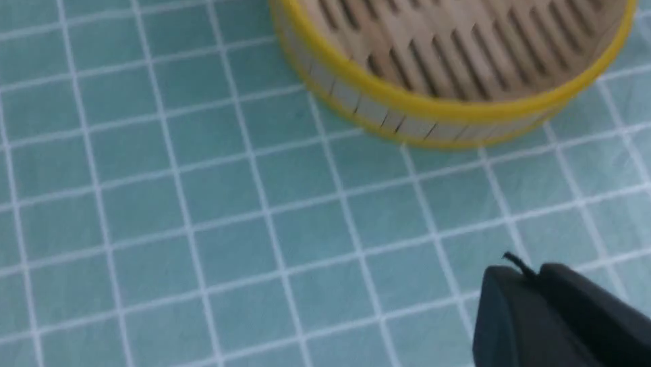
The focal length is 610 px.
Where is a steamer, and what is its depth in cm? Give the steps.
Pixel: (449, 109)
Endpoints: (274, 28), (630, 28)
Apparent size = 630 - 274 = 356 px
Actual size ≈ 21.6 cm
Distance from the camera = focal length × actual size / apparent size = 610 × 21.6 / 356 = 37.0 cm
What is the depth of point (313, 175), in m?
0.393
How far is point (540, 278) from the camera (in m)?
0.108
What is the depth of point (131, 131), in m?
0.395
